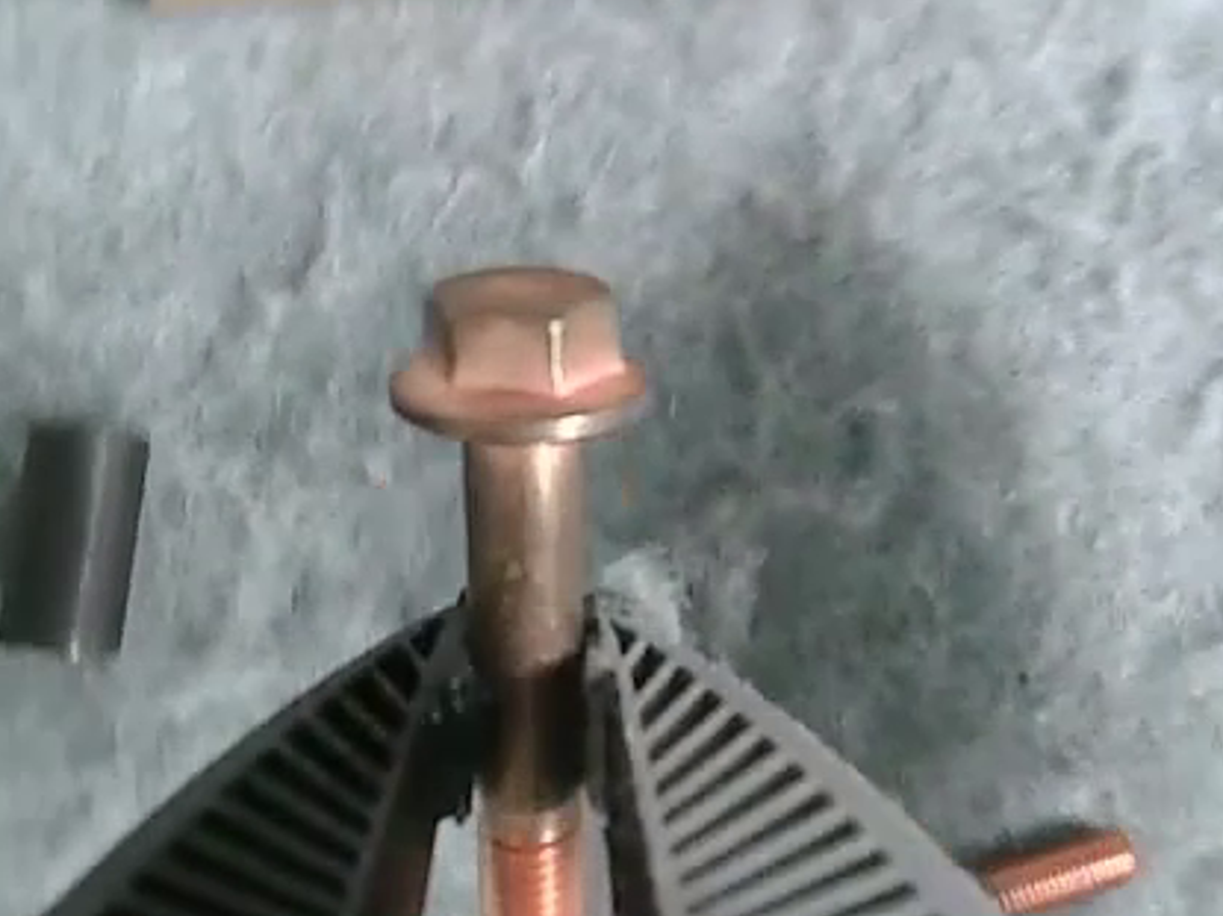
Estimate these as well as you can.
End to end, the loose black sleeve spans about 0.039 m.
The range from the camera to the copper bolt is 0.114 m.
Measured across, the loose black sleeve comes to 0.020 m.
